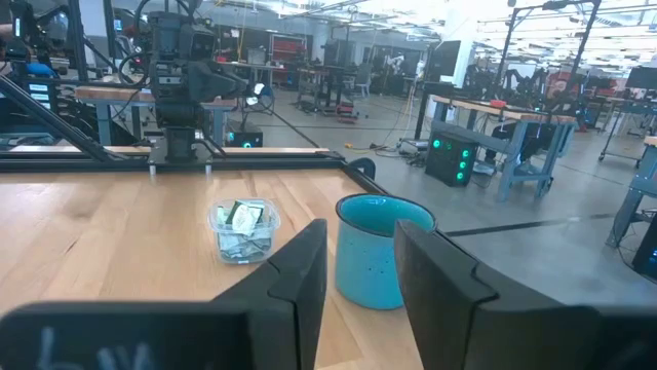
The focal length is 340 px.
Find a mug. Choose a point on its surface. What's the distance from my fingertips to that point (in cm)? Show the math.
Where the fingertips would meet: pixel (359, 241), depth ≈ 10.9 cm
Mug: pixel (379, 250), depth ≈ 32.7 cm
Ahead = object depth - fingertip depth = 32.7 - 10.9 = 21.8 cm
Right of the fingertips ≈ 4.1 cm
Down from the fingertips ≈ 4.6 cm
Distance = √(ahead² + right² + down²) = √(21.8² + 4.1² + 4.6²) = 22.7 cm
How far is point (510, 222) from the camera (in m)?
2.752
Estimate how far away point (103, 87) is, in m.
1.738
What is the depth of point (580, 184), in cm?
397.5
